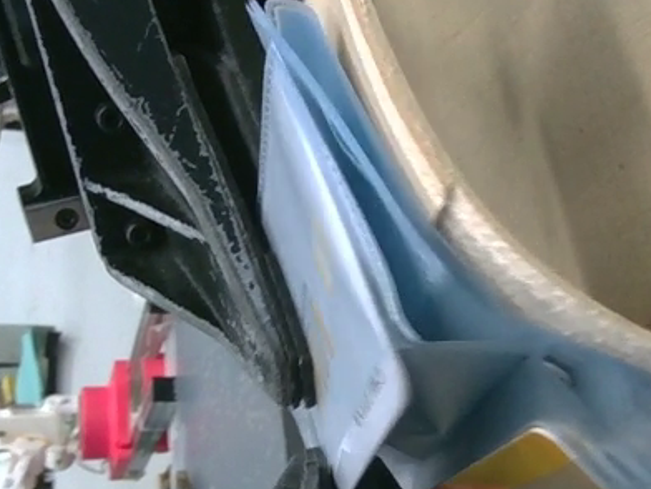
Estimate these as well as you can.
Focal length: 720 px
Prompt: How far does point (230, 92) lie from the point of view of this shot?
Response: 15.4 cm

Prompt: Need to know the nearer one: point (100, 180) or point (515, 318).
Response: point (515, 318)

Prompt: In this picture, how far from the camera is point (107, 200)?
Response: 18.1 cm

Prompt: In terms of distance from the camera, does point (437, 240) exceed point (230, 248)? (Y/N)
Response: N

